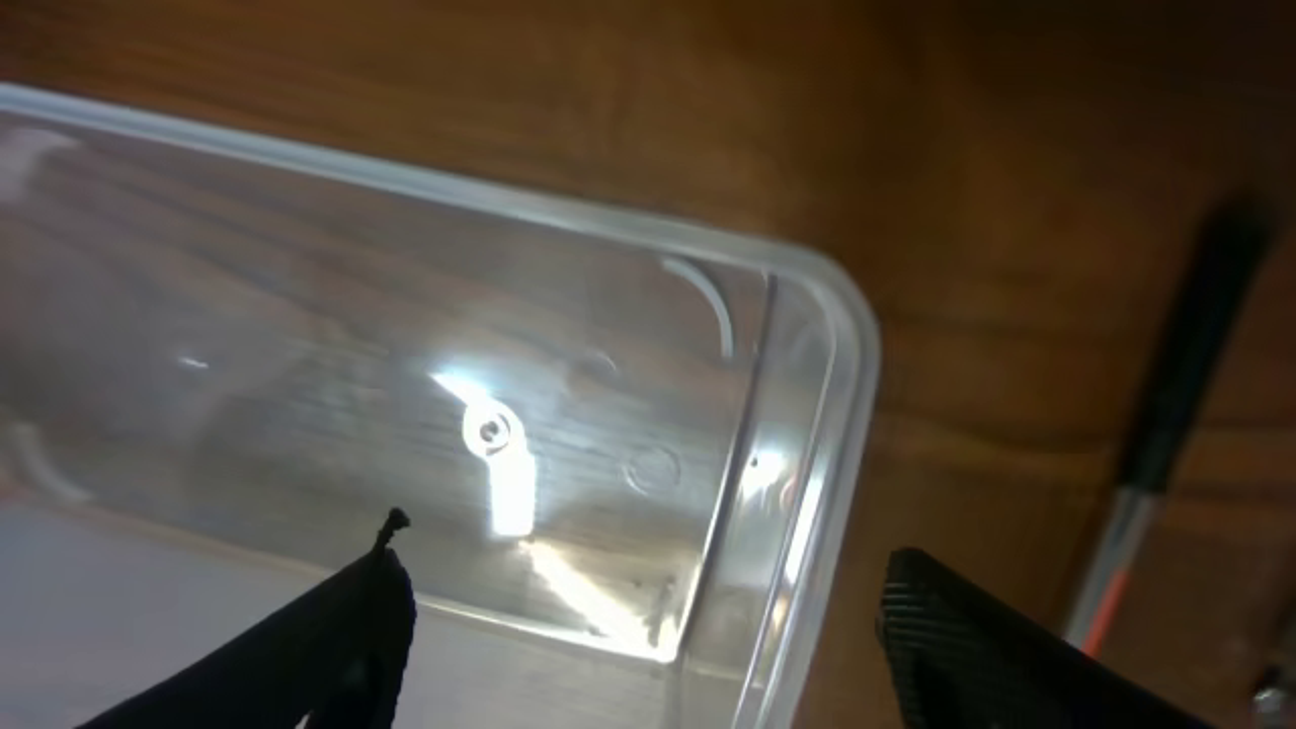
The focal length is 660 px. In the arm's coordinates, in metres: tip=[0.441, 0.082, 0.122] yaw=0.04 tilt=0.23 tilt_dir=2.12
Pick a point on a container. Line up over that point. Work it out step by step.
Container: pixel (331, 335)
Where the gripper would land: (690, 375)
Offset right in the picture: about -0.134 m
Offset up in the picture: about 0.010 m
Picture right, in the arm's axes = (cos(yaw), sin(yaw)) = (cos(0.04), sin(0.04)) = (0.999, 0.040)
Picture up, in the arm's axes = (-sin(yaw), cos(yaw)) = (-0.040, 0.999)
Move = offset right * picture right + offset up * picture up = -0.134 * (0.999, 0.040) + 0.010 * (-0.040, 0.999) = (-0.134, 0.005) m
New position = tip + move = (0.441, 0.082) + (-0.134, 0.005) = (0.307, 0.087) m
Length of the move = sqrt((-0.134)^2 + 0.005^2) = 0.134 m
Lined up before moving (within 0.02 m)? 0.134 >= 0.02, so no
